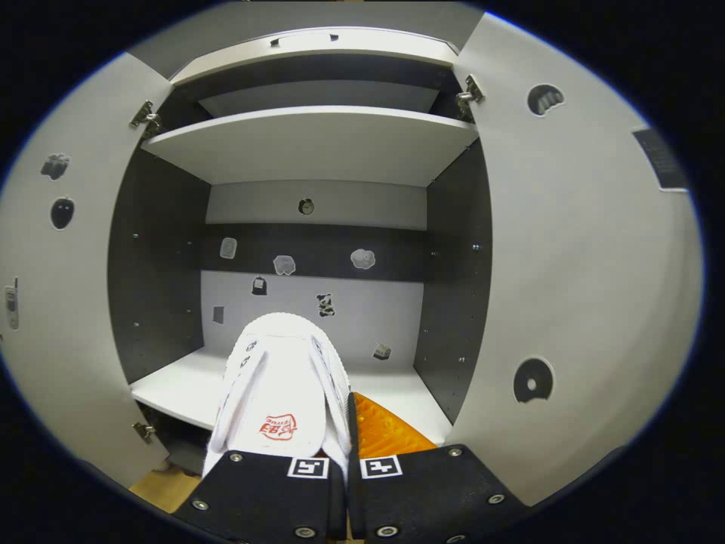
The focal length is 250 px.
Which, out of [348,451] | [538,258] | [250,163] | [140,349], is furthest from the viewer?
[250,163]

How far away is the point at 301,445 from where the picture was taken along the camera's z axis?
7.6cm

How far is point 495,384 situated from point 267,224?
49.6 cm

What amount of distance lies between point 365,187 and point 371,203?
44 mm

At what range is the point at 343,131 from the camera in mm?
278

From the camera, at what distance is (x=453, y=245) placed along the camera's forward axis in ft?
1.163

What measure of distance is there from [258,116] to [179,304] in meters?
0.414

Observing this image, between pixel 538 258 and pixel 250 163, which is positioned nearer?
pixel 538 258

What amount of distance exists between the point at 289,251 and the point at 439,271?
298mm

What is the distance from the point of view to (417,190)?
1.603ft

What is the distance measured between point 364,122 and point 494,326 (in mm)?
303

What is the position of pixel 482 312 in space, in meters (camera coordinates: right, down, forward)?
(0.142, 0.052, 0.255)

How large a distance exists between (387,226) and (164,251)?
0.444 metres

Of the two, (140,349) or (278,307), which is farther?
(278,307)

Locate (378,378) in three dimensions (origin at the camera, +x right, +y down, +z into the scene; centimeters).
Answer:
(3.6, 23.8, 43.6)

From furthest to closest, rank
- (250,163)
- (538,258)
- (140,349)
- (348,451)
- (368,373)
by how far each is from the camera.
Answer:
(368,373)
(250,163)
(140,349)
(538,258)
(348,451)

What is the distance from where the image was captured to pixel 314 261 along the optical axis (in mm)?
482

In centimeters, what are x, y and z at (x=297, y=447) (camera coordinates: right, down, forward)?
(-2.6, 8.6, 7.5)

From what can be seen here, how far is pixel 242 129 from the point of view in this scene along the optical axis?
243 mm

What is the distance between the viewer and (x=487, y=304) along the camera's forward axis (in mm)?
247

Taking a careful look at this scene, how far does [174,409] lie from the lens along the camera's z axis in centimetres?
20.6

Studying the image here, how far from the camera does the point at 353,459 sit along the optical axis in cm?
6.6

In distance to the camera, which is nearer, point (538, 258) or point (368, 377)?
point (538, 258)
